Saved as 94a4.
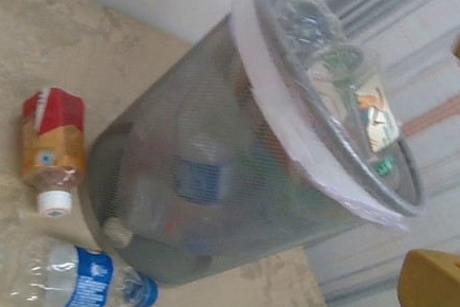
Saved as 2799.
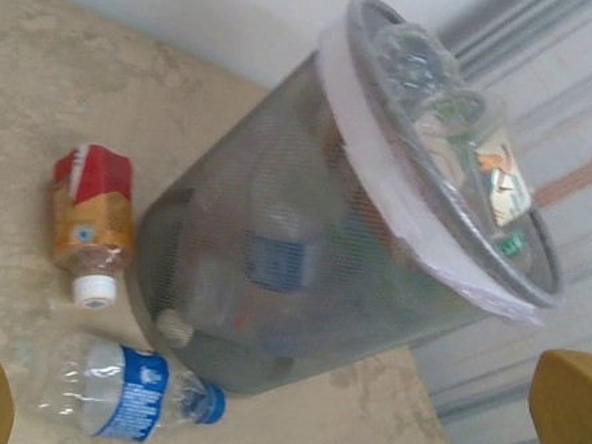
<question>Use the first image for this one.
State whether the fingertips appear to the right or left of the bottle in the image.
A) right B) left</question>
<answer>A</answer>
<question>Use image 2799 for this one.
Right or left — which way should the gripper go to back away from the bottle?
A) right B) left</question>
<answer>A</answer>
